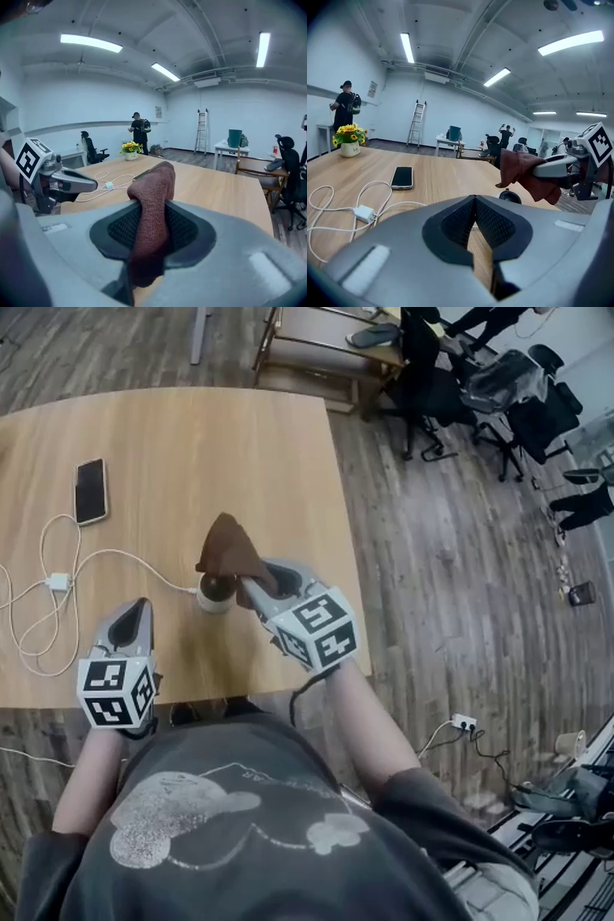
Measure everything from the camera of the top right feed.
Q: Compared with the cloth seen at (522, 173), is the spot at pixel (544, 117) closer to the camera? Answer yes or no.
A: No
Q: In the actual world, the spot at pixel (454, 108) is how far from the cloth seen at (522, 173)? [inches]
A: 161.6
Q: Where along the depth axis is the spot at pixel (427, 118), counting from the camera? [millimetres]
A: 3552
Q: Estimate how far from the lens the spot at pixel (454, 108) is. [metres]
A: 3.715
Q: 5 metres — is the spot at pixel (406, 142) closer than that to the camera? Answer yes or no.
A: Yes
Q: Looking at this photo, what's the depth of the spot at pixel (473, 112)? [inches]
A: 155.5
